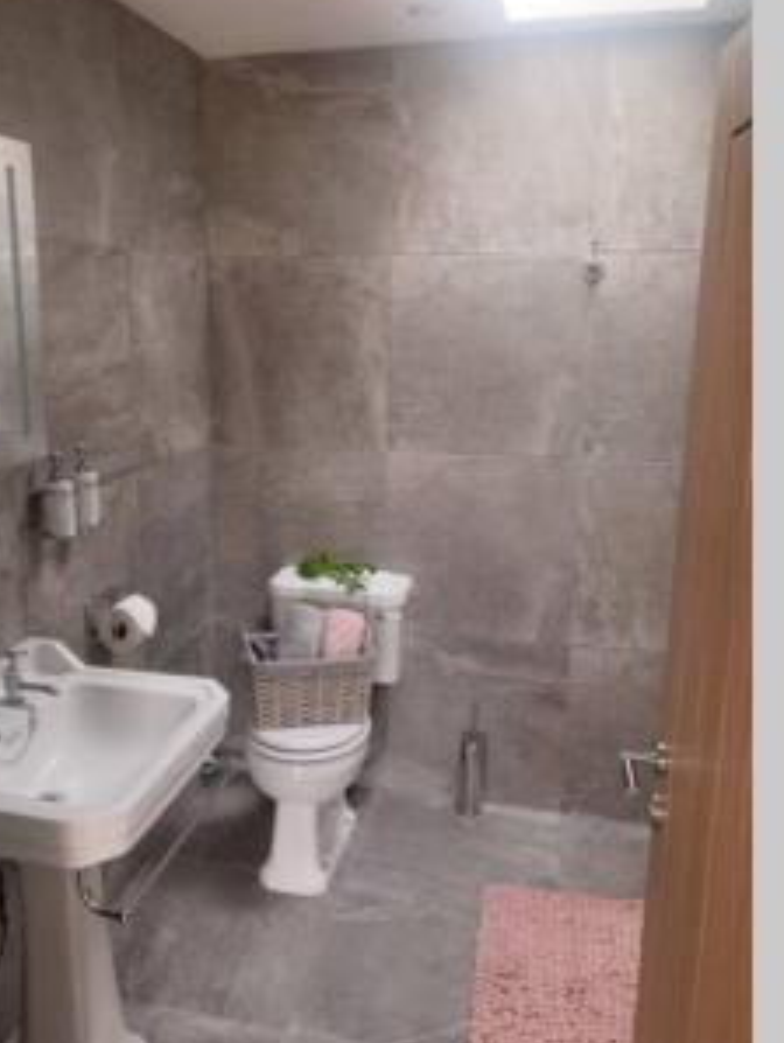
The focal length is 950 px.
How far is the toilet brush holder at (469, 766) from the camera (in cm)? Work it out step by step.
Edges: (475, 703), (470, 816)
Actual size ≈ 38.6 cm
Size in the image = √((475 - 470)² + (816 - 703)²) = 113 px
Distance from the camera = focal length × actual size / size in the image = 950 × 38.6 / 113 = 324.5 cm
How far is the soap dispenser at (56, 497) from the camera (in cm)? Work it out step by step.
Edges: (55, 453), (57, 540)
Actual size ≈ 20.1 cm
Size in the image = √((57 - 55)² + (540 - 453)²) = 87 px
Distance from the camera = focal length × actual size / size in the image = 950 × 20.1 / 87 = 219.5 cm
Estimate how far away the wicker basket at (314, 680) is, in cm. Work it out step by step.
Edges: (249, 680), (372, 681)
Actual size ≈ 37.0 cm
Size in the image = √((372 - 249)² + (681 - 680)²) = 123 px
Distance from the camera = focal length × actual size / size in the image = 950 × 37.0 / 123 = 285.8 cm
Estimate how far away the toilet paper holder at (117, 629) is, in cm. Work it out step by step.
Edges: (85, 624), (158, 624)
Actual size ≈ 18.8 cm
Size in the image = 158 - 85 = 73 px
Distance from the camera = focal length × actual size / size in the image = 950 × 18.8 / 73 = 244.7 cm
